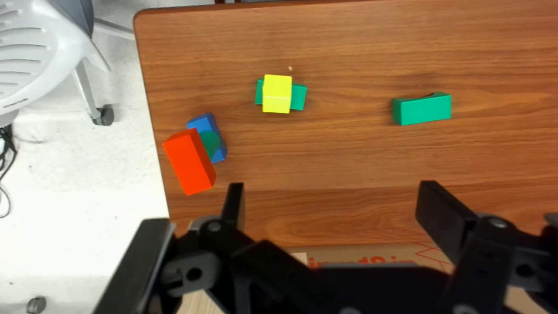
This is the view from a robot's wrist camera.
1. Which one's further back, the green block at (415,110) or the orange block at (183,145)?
The green block, by depth.
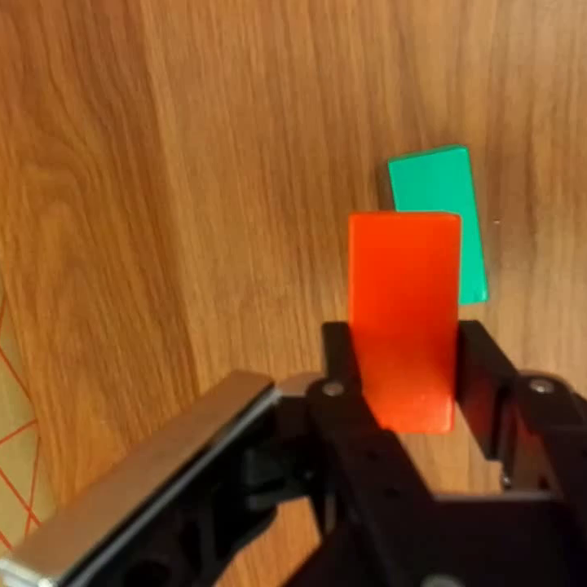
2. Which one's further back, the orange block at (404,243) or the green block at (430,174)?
The green block, by depth.
